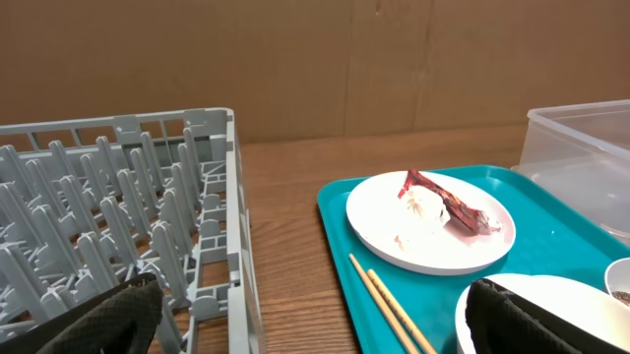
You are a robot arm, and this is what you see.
1. Should a helper move the plate located at <456, 252> left or right, as seen here, to put it in line with the gripper?
left
2. Is the gap between the gripper fingertips and the teal tray located at <563, 247> at most 0.23 m, measured in a straight line? Write 1 for yes and 0 for no.
0
3. Would the fingertips overshoot the plate located at <456, 252> if the gripper advanced 0.09 m? Write 1 for yes and 0 for no.
0
